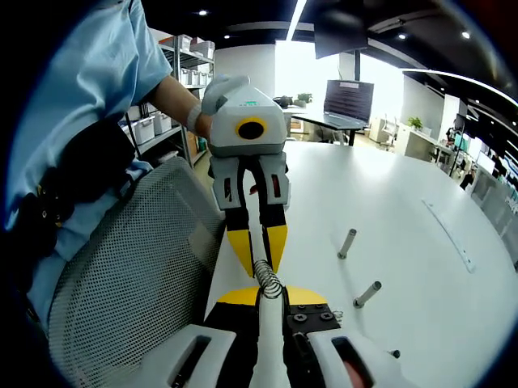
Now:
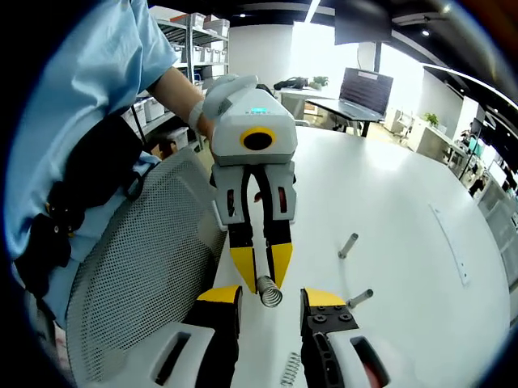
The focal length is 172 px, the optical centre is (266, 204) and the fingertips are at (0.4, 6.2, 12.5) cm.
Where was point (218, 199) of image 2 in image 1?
[216, 188]
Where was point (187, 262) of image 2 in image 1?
[180, 272]
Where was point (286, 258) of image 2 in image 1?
[282, 240]
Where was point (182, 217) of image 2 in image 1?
[175, 225]
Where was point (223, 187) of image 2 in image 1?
[221, 176]
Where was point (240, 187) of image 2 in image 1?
[236, 176]
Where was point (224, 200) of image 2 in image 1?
[221, 188]
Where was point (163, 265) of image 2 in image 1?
[155, 274]
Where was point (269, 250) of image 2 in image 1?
[265, 234]
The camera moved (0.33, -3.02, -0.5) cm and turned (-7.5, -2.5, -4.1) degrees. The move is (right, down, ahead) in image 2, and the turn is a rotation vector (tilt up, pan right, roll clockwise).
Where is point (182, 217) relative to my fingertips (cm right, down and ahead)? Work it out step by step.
Match in image 1: (175, 225)
Lens distortion: large, but it has little effect on this depth
Without the rotation = (175, 225) rotated by (7.5, 2.5, 4.1) degrees = (184, 196)
Disparity in y = 196 - 217 = -21 px
Pixels from centre = 196 - 204 = -8 px
Depth = (focal length · move down - pixels from centre · move ahead) / disparity = (172 · (-3.02) - (-8) · (-0.5)) / (-21) = (-519.44 - 4) / (-21) = -523.44 / (-21) = 24.9 cm
Right of the camera ≈ -13.4 cm
Down from the camera ≈ 2.1 cm
From the fingertips = (right, down, depth) - fingertips = (-13.4, 2.1, 24.9) - (0.4, 6.2, 12.5) = (-13.8, -4.1, 12.4) cm
Between the fingers? no
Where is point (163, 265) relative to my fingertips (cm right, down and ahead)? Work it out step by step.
Match in image 1: (155, 274)
Lens distortion: large, but it has little effect on this depth
Without the rotation = (155, 274) rotated by (7.5, 2.5, 4.1) degrees = (166, 240)
Disparity in y = 240 - 265 = -25 px
Pixels from centre = 240 - 204 = 36 px
Depth = (focal length · move down - pixels from centre · move ahead) / disparity = (172 · (-3.02) - 36 · (-0.5)) / (-25) = (-519.44 - (-18)) / (-25) = -501.44 / (-25) = 20.1 cm
Right of the camera ≈ -14.8 cm
Down from the camera ≈ 8.6 cm
From the fingertips = (right, down, depth) - fingertips = (-14.8, 8.6, 20.1) - (0.4, 6.2, 12.5) = (-15.2, 2.4, 7.6) cm
Between the fingers? no
